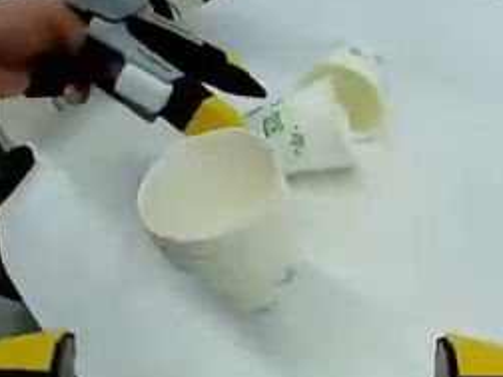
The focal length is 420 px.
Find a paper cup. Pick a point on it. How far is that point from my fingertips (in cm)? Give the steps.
Where the fingertips would meet: at (286, 307), depth ≈ 12.8 cm
Paper cup: at (304, 124), depth ≈ 29.9 cm
Ahead = object depth - fingertip depth = 29.9 - 12.8 = 17.1 cm
Right of the fingertips ≈ 2.7 cm
Down from the fingertips ≈ -6.4 cm
Distance = √(ahead² + right² + down²) = √(17.1² + 2.7² + (-6.4)²) = 18.5 cm
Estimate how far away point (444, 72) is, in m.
0.383
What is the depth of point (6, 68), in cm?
24.7
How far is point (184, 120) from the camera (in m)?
0.259
